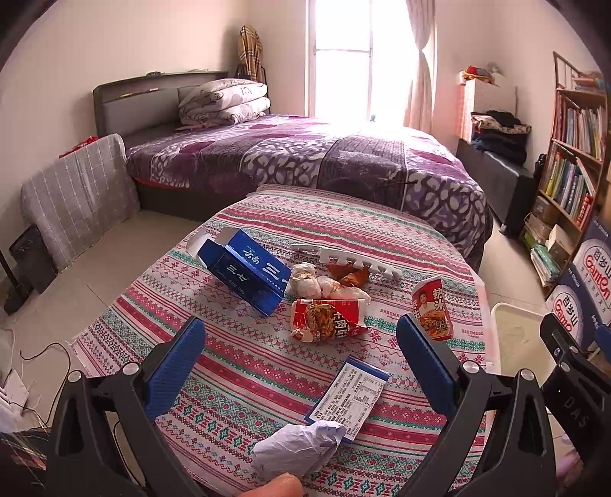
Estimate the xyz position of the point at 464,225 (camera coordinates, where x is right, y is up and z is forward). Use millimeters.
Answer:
(464, 79, 547)

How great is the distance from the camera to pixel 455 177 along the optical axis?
23.76 inches

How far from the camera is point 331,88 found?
2.249 m

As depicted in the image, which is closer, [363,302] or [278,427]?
[278,427]

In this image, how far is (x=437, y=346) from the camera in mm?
79

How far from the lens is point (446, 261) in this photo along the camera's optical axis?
1.380 feet

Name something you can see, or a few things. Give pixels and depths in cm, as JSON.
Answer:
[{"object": "white toothed foam strip", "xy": [359, 262], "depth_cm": 37.3}, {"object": "crumpled white paper ball", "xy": [298, 451], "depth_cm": 14.6}, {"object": "crushed red noodle packet", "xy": [328, 315], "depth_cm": 27.5}, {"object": "printed white label", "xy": [351, 396], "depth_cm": 22.0}, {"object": "blue carton", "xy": [244, 270], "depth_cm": 30.4}, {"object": "red rice-noodle cup", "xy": [434, 308], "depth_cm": 26.7}]

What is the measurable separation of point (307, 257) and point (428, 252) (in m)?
0.253

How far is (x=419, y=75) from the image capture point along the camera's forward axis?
1663 mm

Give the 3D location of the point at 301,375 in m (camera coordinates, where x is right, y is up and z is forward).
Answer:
(0.001, -0.147, 0.256)

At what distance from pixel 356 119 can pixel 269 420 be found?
2.881 meters

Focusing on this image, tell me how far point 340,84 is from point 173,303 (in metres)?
2.822

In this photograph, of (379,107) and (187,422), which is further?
(379,107)

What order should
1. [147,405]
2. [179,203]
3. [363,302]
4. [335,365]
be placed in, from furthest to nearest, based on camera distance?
[179,203], [363,302], [335,365], [147,405]

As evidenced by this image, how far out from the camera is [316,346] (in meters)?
0.289

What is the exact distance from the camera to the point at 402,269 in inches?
15.99

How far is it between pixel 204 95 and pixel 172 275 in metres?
1.617

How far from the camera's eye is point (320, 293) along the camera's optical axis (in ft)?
1.107
